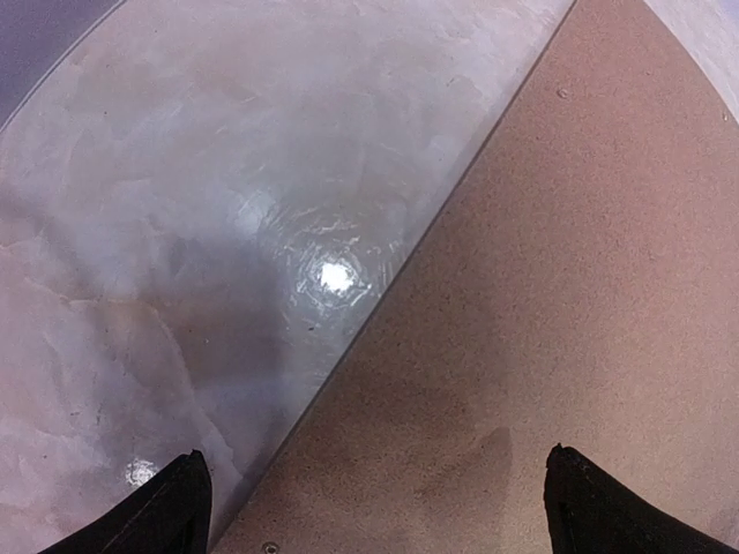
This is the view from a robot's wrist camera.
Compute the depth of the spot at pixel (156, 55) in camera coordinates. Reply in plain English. The spot at pixel (156, 55) lies at roughly 10.1 cm from the camera.
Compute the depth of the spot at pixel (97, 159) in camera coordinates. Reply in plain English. The spot at pixel (97, 159) lies at roughly 9.7 cm from the camera.
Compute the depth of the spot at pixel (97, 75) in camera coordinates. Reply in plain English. The spot at pixel (97, 75) lies at roughly 9.7 cm from the camera.
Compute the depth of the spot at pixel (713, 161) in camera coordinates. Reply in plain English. The spot at pixel (713, 161) lies at roughly 15.4 cm from the camera.
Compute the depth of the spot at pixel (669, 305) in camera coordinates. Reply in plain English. The spot at pixel (669, 305) lies at roughly 13.7 cm from the camera.
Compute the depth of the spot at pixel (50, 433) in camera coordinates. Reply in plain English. The spot at pixel (50, 433) lies at roughly 8.8 cm from the camera.
